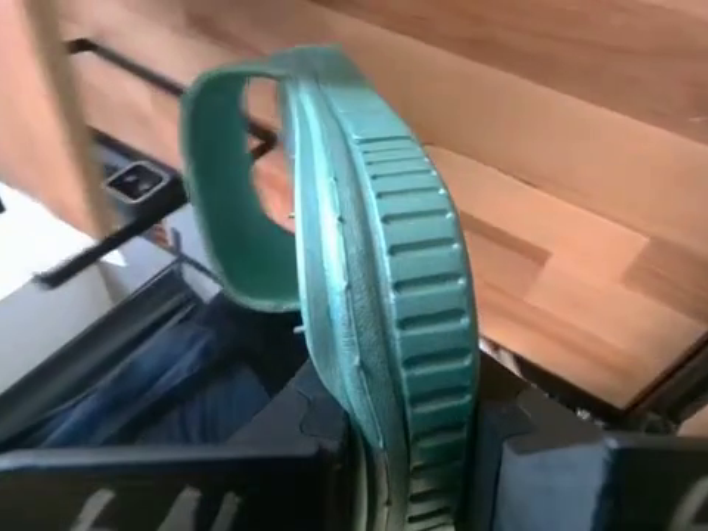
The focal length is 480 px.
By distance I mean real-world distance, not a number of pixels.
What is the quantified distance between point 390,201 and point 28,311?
3.493 meters

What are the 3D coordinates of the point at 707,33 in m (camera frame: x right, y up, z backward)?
(0.136, 0.090, -0.184)

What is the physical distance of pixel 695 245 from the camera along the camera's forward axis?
0.763 feet

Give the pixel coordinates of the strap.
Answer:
(224,192)

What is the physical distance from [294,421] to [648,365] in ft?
0.967

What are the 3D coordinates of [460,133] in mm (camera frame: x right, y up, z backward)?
(59, 73, -263)

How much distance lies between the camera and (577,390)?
33.2 centimetres

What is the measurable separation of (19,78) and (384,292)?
198 mm

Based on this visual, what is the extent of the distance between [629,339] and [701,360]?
0.037 meters

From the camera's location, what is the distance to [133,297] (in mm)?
2328

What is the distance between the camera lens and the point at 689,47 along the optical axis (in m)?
0.189

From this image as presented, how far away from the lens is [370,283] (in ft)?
0.235

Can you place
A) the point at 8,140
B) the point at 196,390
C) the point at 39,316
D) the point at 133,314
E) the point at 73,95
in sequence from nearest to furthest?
1. the point at 73,95
2. the point at 8,140
3. the point at 196,390
4. the point at 133,314
5. the point at 39,316

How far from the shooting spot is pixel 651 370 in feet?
0.953

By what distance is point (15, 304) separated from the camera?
9.320 feet

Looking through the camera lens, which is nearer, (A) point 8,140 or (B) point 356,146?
(B) point 356,146

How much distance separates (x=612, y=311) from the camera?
279 mm

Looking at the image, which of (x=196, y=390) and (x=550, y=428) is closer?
(x=550, y=428)
